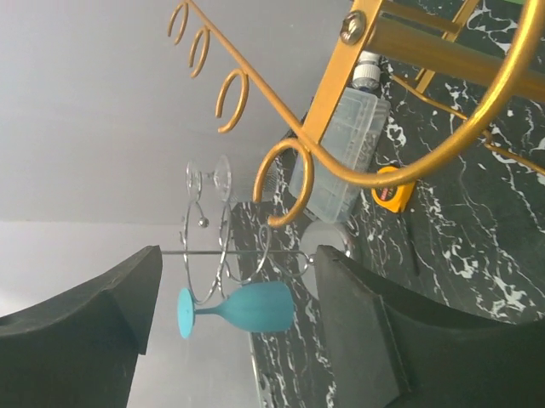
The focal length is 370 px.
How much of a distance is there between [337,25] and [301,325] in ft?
1.715

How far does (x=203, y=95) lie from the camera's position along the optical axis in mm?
640

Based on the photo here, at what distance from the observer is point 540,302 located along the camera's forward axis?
1.206 feet

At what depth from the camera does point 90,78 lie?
0.561 meters

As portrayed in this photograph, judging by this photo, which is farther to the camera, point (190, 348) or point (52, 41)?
point (190, 348)

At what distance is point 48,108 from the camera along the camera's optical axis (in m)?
0.592

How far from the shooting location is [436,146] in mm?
475

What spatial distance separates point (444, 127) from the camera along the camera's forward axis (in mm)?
466

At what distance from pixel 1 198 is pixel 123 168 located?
28.7 cm

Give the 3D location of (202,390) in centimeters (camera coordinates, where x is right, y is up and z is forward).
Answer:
(-16.8, -44.5, 85.9)

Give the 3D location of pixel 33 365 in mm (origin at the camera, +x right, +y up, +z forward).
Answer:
(-46, -31, 66)

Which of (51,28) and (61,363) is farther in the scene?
(51,28)

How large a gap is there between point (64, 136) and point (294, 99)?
432mm

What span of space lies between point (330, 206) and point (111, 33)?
0.412m

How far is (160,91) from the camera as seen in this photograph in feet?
2.009

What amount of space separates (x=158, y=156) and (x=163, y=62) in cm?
23.8

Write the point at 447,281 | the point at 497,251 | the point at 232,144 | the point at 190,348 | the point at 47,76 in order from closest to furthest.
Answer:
1. the point at 497,251
2. the point at 447,281
3. the point at 47,76
4. the point at 232,144
5. the point at 190,348

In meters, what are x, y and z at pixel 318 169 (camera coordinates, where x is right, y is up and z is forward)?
(0.074, 0.056, 0.612)

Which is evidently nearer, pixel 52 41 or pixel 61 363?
pixel 61 363

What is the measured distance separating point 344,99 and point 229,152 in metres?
0.307

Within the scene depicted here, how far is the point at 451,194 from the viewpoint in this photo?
45.4 cm

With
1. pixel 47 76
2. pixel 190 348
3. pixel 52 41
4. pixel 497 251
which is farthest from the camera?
pixel 190 348

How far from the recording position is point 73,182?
0.775 meters
